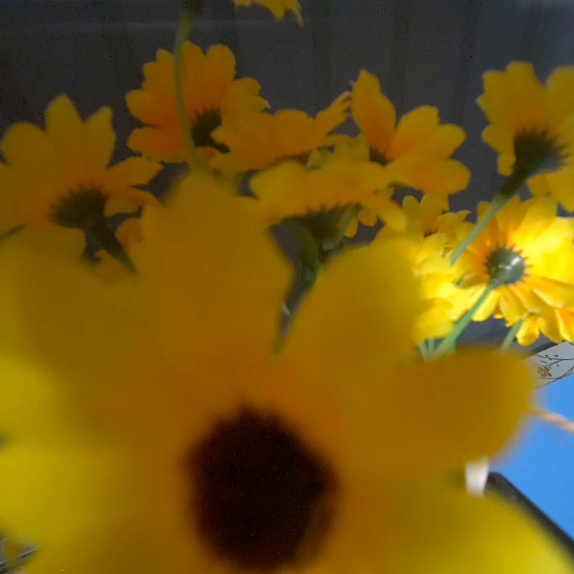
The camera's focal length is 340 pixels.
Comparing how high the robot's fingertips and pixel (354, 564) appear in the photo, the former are higher.
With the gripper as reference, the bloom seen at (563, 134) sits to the right.
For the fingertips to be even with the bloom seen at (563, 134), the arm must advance 37 mm.
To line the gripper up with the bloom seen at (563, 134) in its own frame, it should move 64 mm right and 84 mm up.
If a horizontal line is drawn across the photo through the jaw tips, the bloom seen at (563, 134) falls above it.
